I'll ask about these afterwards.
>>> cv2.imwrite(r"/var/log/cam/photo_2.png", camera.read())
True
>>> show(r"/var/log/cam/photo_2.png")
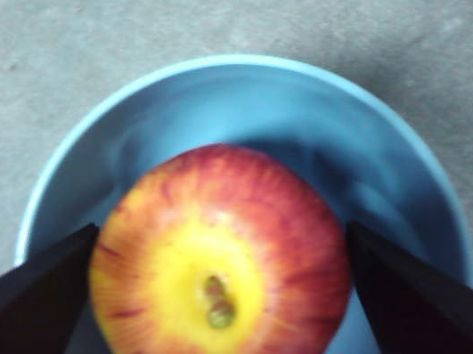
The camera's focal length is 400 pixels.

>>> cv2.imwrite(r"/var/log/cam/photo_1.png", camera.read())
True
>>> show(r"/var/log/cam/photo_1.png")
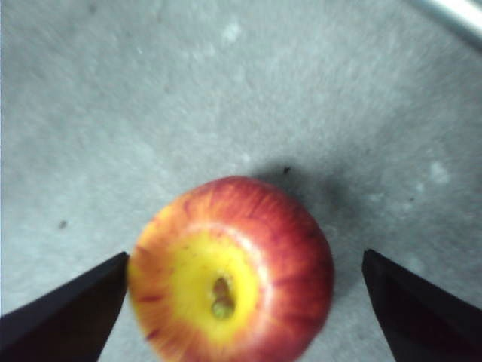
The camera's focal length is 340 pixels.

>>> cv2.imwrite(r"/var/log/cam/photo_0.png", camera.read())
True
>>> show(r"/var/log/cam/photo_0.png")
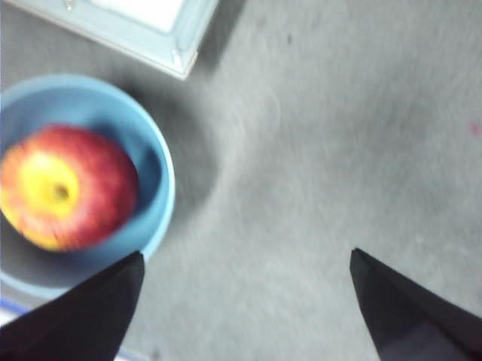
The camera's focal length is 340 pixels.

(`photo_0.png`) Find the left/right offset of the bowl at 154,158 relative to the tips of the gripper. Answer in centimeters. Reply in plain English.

Around 6.2 cm left.

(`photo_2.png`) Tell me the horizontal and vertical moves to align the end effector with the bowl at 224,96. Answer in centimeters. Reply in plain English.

Translate 0.0 cm left and 3.8 cm up.

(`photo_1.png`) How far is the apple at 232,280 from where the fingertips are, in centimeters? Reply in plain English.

Around 2.0 cm, I'd say.

